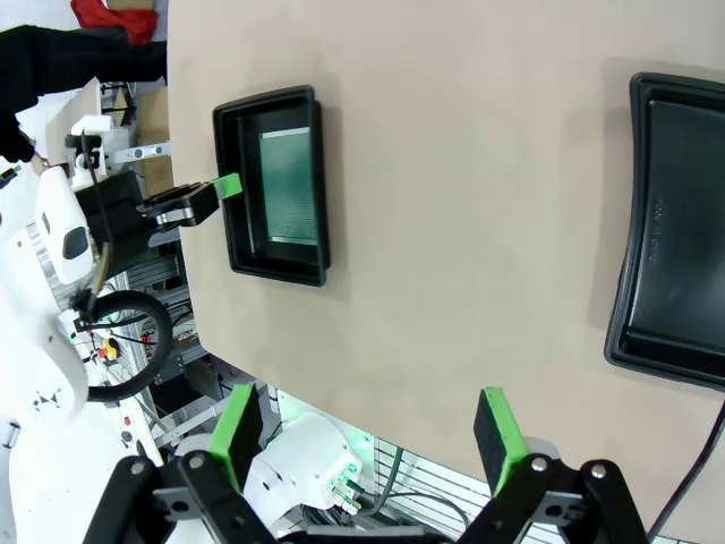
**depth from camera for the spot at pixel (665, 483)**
0.249 metres

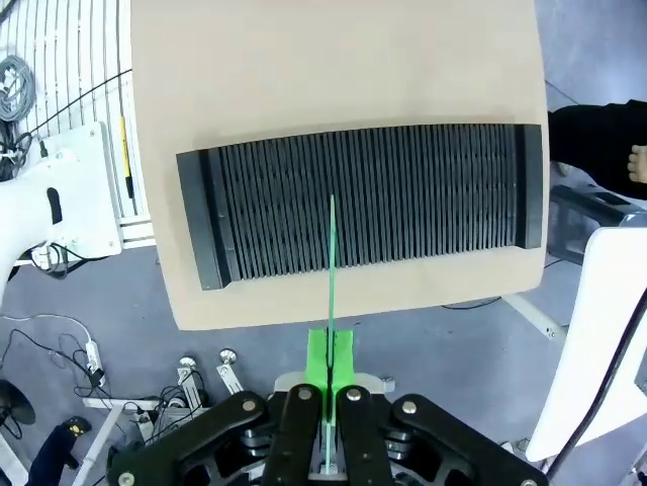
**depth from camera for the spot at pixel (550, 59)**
1.268 metres

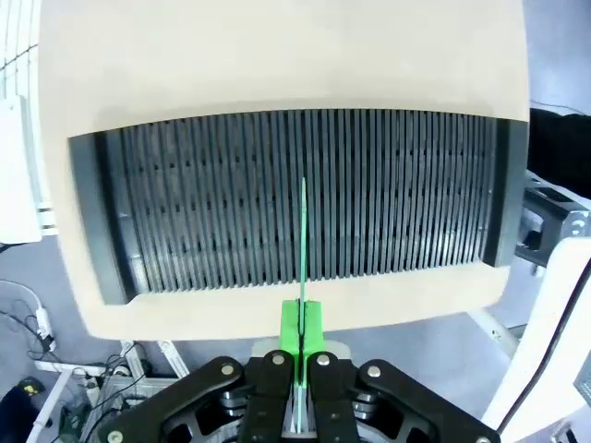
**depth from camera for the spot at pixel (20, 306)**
1.262 metres

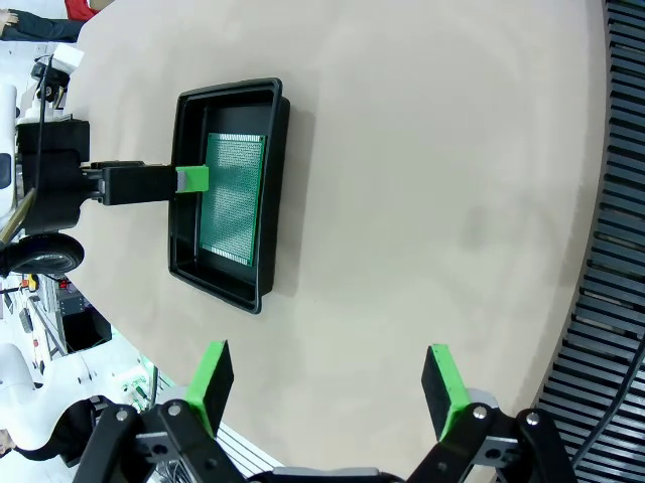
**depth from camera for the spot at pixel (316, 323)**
0.297 metres

